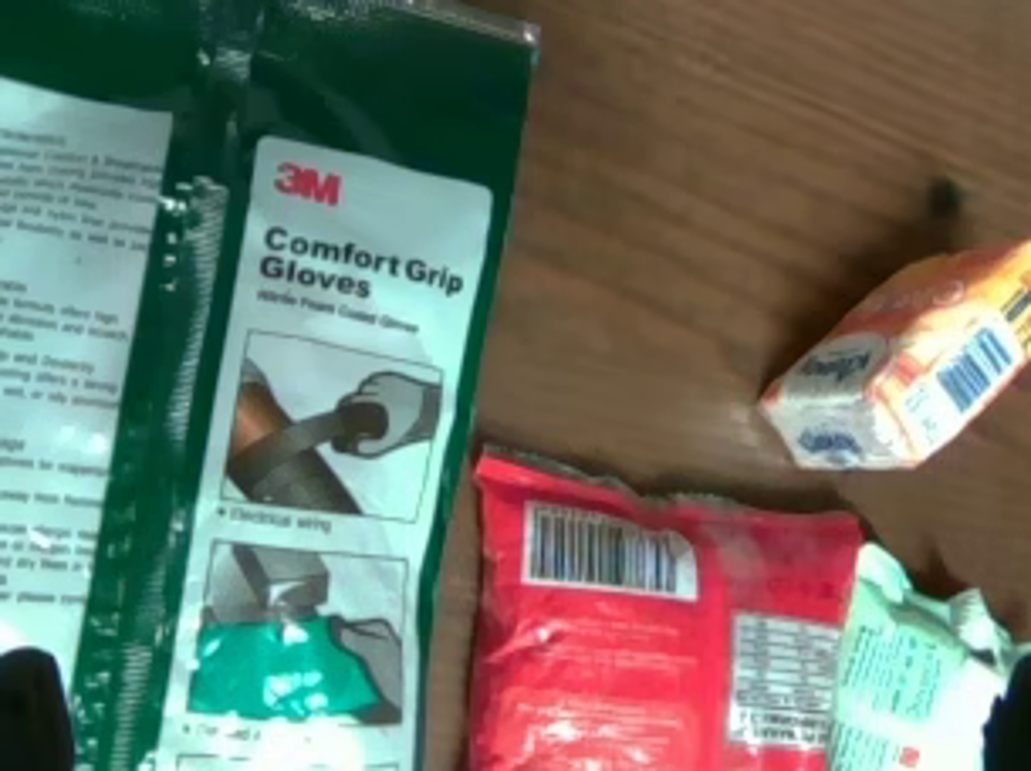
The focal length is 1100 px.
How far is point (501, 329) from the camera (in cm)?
29.2
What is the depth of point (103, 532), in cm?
24.1
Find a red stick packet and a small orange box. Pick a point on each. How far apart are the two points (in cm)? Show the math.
Red stick packet: pixel (654, 684), depth ≈ 26.3 cm
Small orange box: pixel (938, 339), depth ≈ 28.0 cm
Gap in the image plane ≈ 11.1 cm
Depth gap = 28.0 − 26.3 = 1.7 cm
Distance = √(gap in the image plane² + depth gap²) = √(11.1² + 1.7²) = 11.2 cm
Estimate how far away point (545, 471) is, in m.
0.29
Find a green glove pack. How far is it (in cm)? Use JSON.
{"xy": [211, 150], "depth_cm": 25.5}
